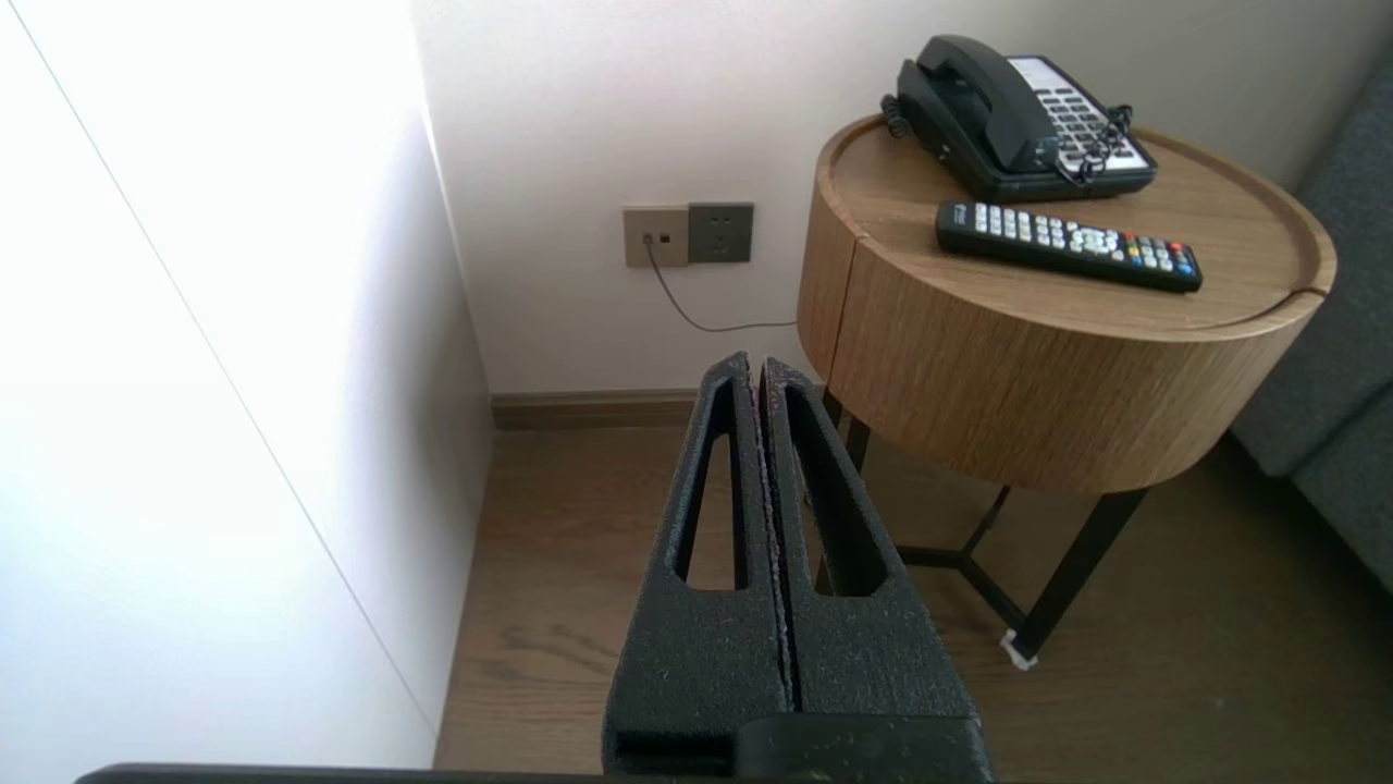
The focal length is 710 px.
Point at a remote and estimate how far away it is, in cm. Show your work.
Pixel: (1070, 245)
Edge pixels: (936, 222), (1200, 271)
Size in pixels = sqrt((1200 - 936)^2 + (271 - 222)^2) = 269 px
Actual size: about 17.8 cm
Distance = focal length * actual size / size in pixels = 710 * 17.8 / 269 = 47.0 cm
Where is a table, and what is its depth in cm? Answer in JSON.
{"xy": [1045, 371], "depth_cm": 46.9}
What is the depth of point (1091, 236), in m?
0.503
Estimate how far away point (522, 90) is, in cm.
77.4
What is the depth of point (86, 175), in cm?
30.0
